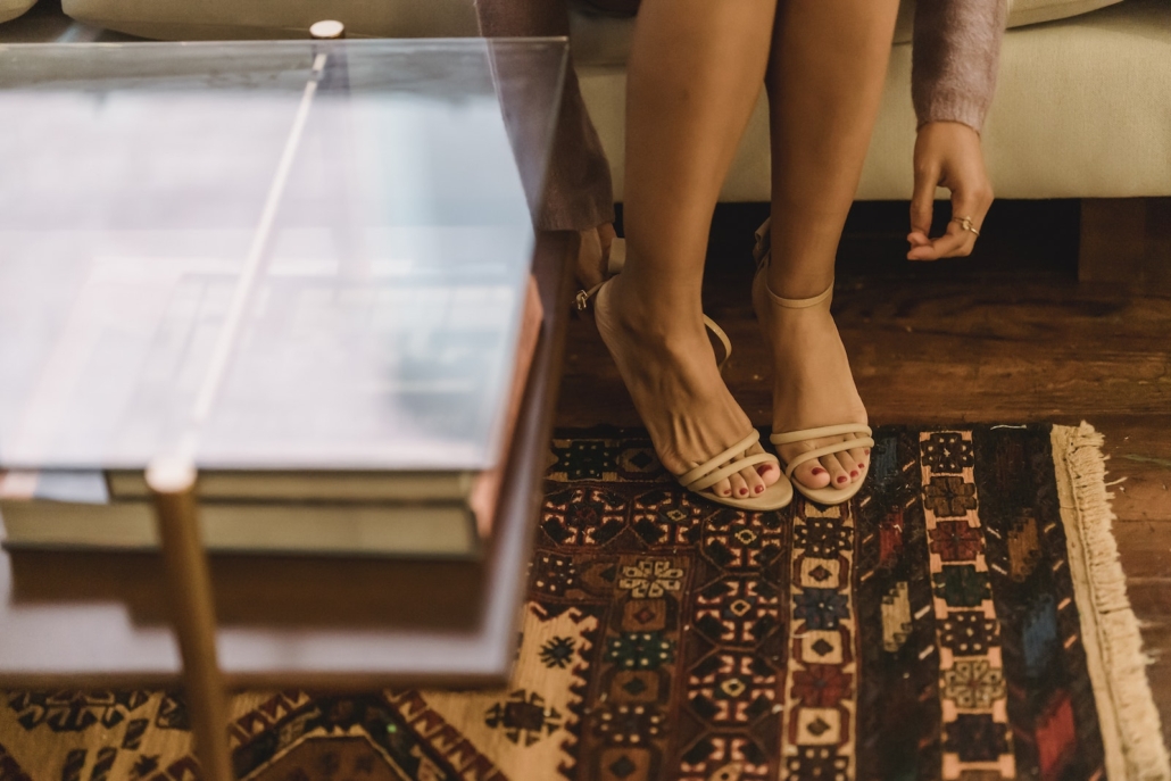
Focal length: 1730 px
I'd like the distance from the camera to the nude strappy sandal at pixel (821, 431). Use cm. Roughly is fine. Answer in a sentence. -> Along the camera's viewing axis, the nude strappy sandal at pixel (821, 431) is 142 cm out.
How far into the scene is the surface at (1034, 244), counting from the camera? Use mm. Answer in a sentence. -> The distance from the camera to the surface at (1034, 244) is 1713 mm.
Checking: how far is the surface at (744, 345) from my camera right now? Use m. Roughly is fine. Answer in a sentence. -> Seen from the camera, the surface at (744, 345) lies at a depth of 1.60 m.
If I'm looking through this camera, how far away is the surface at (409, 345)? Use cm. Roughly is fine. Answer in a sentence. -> Looking through the camera, the surface at (409, 345) is about 111 cm away.
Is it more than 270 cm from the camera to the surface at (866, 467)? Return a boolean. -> false
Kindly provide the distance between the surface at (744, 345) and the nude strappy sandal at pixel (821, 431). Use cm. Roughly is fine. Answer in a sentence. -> Measured in 3D, the distance from the surface at (744, 345) to the nude strappy sandal at pixel (821, 431) is 20 cm.
